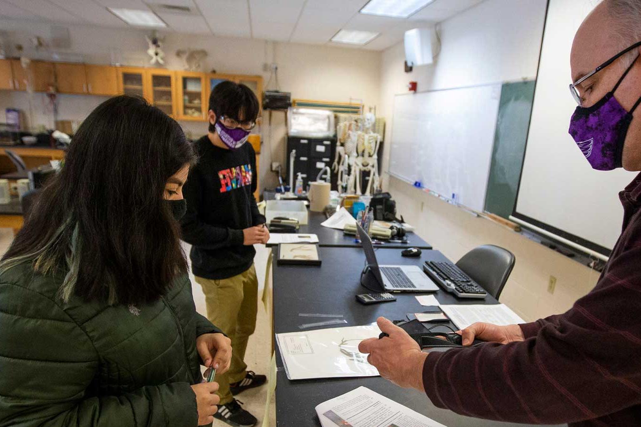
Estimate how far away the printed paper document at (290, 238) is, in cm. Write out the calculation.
Edge pixels: (268, 238), (319, 239)
Actual size: about 31.1 cm
Size in pixels = sqrt((319 - 268)^2 + (239 - 238)^2) = 51 px
Focal length: about 400 px
Distance from the camera = focal length * actual size / size in pixels = 400 * 31.1 / 51 = 243.9 cm
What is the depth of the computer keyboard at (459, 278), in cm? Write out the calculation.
Edge pixels: (422, 265), (488, 294)
Actual size: about 34.1 cm
Size in pixels = sqrt((488 - 422)^2 + (294 - 265)^2) = 72 px
Distance from the camera = focal length * actual size / size in pixels = 400 * 34.1 / 72 = 189.4 cm
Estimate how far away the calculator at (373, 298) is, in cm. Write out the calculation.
Edge pixels: (356, 299), (396, 297)
Actual size: about 16.5 cm
Size in pixels = sqrt((396 - 356)^2 + (299 - 297)^2) = 40 px
Distance from the camera = focal length * actual size / size in pixels = 400 * 16.5 / 40 = 165.0 cm
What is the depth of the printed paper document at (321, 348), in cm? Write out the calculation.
Edge pixels: (276, 342), (380, 331)
Actual size: about 32.6 cm
Size in pixels = sqrt((380 - 276)^2 + (342 - 331)^2) = 105 px
Distance from the camera = focal length * actual size / size in pixels = 400 * 32.6 / 105 = 124.2 cm
